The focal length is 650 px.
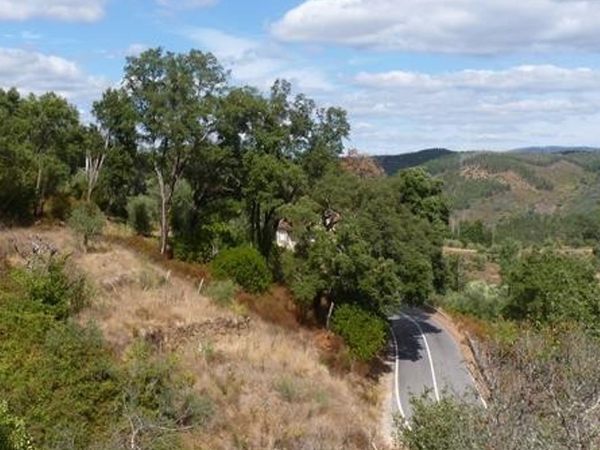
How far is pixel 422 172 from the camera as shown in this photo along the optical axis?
33264 millimetres

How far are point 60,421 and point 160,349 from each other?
5.16m

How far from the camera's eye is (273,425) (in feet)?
45.8

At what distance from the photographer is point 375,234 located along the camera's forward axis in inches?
921

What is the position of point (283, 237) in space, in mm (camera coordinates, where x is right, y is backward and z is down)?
(-1021, -38473, 711)

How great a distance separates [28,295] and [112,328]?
2.29 meters

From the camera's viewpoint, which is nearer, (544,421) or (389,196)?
(544,421)

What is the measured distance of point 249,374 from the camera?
627 inches

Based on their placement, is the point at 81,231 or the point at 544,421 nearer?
the point at 544,421

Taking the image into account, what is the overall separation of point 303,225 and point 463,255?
51.1 metres

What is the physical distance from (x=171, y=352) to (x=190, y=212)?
12.1 meters

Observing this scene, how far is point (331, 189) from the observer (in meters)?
23.8

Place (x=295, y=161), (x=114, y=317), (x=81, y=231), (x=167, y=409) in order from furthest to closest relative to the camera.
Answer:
(x=295, y=161), (x=81, y=231), (x=114, y=317), (x=167, y=409)

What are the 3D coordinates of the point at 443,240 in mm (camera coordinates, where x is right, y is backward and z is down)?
(6861, -33062, 726)

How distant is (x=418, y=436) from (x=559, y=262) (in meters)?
22.7

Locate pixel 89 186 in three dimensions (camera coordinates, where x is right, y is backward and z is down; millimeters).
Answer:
(-9057, -26917, -1631)

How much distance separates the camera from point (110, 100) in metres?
24.2

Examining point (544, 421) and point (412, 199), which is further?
point (412, 199)

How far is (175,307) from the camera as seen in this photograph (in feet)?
59.5

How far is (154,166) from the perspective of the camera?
25334mm

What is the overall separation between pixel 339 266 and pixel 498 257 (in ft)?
179

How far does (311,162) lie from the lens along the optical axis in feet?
86.2

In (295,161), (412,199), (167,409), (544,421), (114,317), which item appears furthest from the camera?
(412,199)
